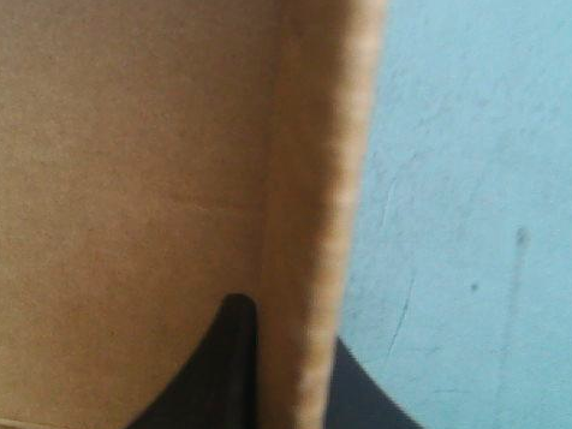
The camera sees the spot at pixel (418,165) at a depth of 31.4 centimeters.
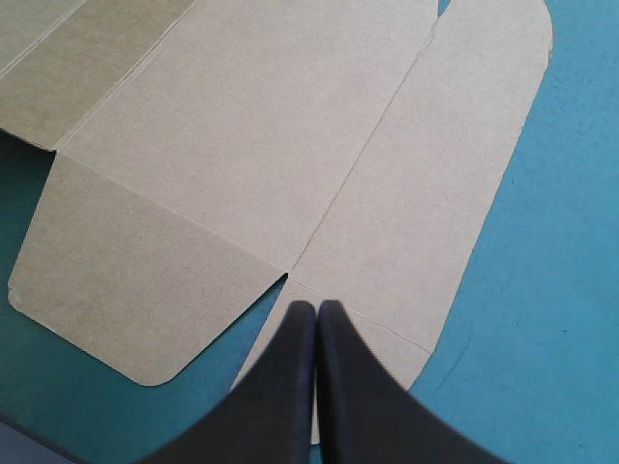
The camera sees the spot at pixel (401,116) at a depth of 37.1 centimeters.
